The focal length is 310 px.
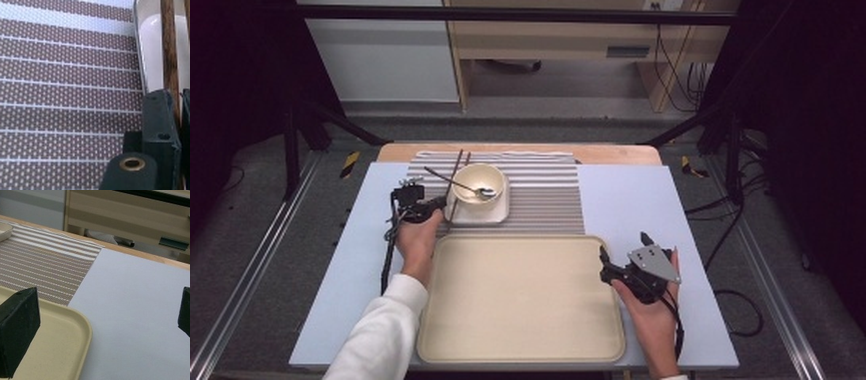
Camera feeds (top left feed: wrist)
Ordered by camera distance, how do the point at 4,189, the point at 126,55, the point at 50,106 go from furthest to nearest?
the point at 126,55, the point at 50,106, the point at 4,189

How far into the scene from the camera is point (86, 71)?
0.519ft

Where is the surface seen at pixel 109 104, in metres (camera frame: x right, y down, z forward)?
(0.007, 0.005, 0.150)

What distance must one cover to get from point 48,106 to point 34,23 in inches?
2.00

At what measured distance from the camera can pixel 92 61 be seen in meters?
0.162

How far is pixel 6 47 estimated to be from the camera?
0.517 ft

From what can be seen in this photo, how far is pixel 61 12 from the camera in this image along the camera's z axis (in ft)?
0.580

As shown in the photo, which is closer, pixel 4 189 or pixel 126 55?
pixel 4 189

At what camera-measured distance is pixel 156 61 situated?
169 mm

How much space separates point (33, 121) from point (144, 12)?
91 mm

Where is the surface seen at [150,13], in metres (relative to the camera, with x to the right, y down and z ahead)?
(0.034, -0.050, 0.184)

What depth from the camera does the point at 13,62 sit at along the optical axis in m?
0.153

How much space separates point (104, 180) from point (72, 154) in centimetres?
6.9

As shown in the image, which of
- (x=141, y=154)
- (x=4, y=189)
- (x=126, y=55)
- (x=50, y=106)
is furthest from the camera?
(x=126, y=55)

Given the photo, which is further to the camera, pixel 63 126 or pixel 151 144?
pixel 63 126

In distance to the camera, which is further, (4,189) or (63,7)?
(63,7)

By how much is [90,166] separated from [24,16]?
0.292 feet

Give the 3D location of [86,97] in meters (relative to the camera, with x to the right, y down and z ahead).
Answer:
(-0.003, 0.001, 0.150)

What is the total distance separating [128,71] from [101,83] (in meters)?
0.018

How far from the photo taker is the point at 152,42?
0.175m

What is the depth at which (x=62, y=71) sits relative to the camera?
15.6cm

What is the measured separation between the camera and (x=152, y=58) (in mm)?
169
